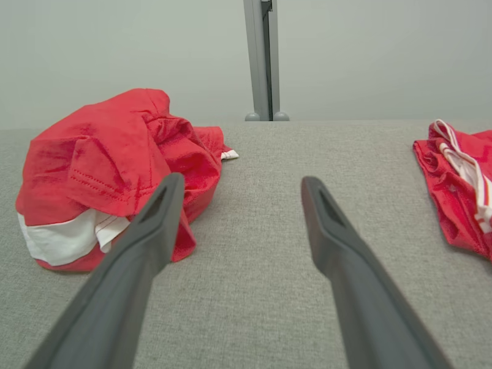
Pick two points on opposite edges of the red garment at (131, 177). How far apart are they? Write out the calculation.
True span ~ 14.8 cm
Endpoints: (20, 189), (220, 168)
Span in pixels = sqrt((220 - 20)**2 + (189 - 168)**2) = 201 px
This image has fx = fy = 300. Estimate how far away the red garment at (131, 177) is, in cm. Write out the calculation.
Depth = focal length * true span / span in pixels = 300 * 14.8 / 201 = 22.1 cm
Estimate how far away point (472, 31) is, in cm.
54.4
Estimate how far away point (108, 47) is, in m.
0.704
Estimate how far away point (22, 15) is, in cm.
69.9
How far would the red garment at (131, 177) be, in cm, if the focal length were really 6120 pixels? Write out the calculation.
Depth = focal length * true span / span in pixels = 6120 * 14.8 / 201 = 450.6 cm
